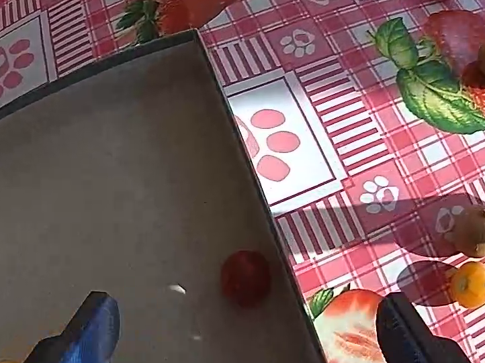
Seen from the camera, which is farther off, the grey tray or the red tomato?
grey tray

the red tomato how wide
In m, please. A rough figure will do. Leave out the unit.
0.02

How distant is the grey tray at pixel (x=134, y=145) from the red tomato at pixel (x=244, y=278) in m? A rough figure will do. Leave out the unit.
0.09

